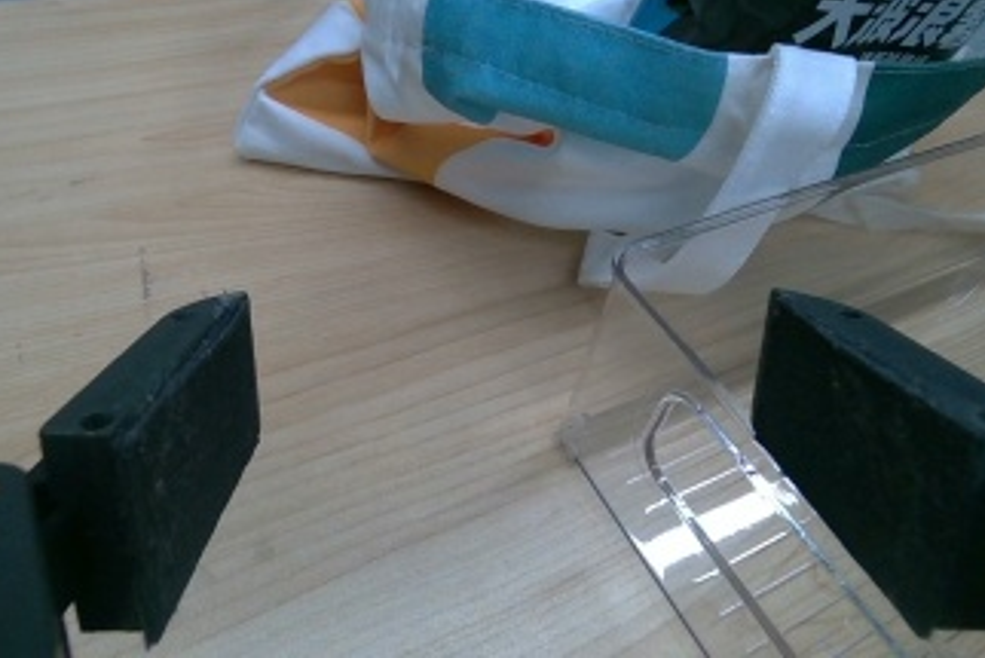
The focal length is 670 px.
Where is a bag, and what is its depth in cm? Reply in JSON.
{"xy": [472, 84], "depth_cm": 20.7}
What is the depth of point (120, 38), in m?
0.391
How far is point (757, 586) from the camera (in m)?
0.189
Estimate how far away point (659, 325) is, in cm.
15.3
